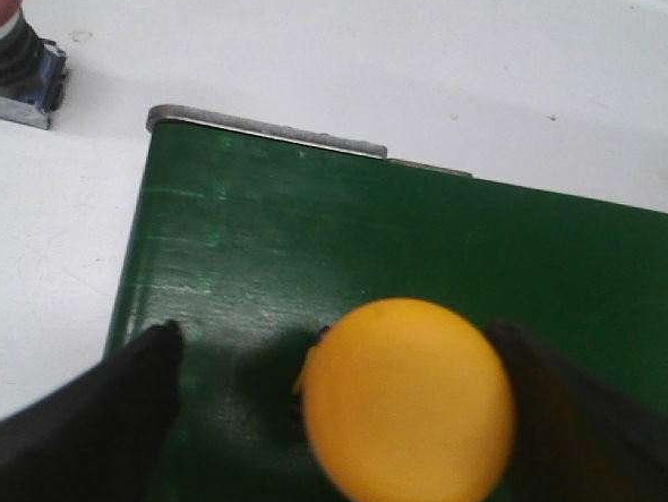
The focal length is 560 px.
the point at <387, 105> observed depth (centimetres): 28.2
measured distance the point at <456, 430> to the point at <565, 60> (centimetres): 27.3
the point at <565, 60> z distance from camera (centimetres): 31.0
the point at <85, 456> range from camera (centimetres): 7.2
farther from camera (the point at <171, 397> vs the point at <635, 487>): point at <171, 397>
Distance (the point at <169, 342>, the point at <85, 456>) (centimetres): 3.2
